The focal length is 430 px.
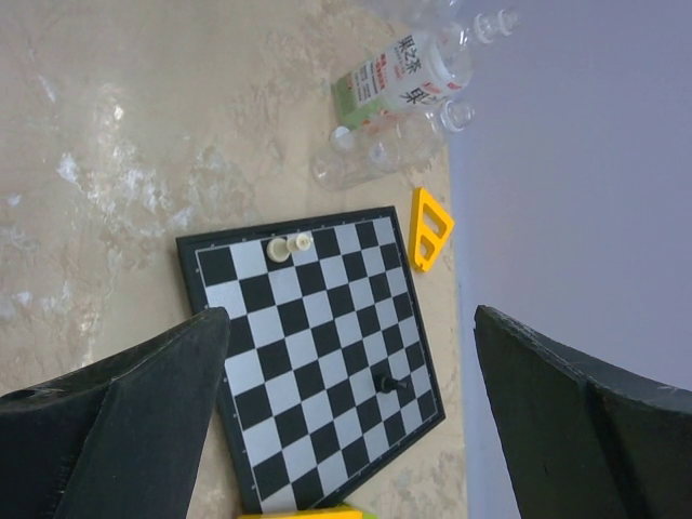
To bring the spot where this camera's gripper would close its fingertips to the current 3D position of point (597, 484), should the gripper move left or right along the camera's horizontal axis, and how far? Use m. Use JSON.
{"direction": "right", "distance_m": 0.045}

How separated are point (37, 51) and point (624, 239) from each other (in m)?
0.687

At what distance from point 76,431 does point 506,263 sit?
2.272ft

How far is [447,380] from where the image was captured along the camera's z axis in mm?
666

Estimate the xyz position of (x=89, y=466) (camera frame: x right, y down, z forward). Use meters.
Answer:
(-0.046, 0.034, 0.072)

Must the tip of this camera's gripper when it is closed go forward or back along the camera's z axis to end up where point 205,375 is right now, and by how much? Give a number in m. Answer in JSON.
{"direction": "back", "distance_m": 0.023}

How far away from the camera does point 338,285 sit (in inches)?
20.21

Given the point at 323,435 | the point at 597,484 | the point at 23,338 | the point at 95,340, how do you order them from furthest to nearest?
the point at 323,435 > the point at 95,340 > the point at 23,338 > the point at 597,484

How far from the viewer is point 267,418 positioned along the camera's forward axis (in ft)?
1.390

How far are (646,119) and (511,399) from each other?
62.4 cm

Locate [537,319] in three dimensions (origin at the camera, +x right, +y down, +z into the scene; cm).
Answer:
(28.0, 8.2, 64.6)

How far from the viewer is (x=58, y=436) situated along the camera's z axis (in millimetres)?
65

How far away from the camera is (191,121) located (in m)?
0.439

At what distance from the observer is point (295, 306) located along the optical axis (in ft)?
1.533

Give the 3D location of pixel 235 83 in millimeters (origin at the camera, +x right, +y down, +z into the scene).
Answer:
(-136, -208, 482)

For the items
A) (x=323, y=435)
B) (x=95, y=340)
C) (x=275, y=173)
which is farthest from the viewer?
(x=275, y=173)

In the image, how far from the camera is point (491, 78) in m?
0.759

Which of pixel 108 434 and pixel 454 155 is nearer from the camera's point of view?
pixel 108 434

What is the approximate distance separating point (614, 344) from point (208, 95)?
59.4 centimetres

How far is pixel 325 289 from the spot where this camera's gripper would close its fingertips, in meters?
0.351

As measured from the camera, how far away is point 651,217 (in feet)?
1.816

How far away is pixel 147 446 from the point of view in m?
0.092

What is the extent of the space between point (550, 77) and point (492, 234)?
0.266 metres

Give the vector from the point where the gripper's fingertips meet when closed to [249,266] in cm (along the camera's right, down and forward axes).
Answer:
(-10.6, -1.7, 28.6)

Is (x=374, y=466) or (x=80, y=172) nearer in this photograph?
(x=80, y=172)

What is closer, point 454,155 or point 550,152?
point 550,152

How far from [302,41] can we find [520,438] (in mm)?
579
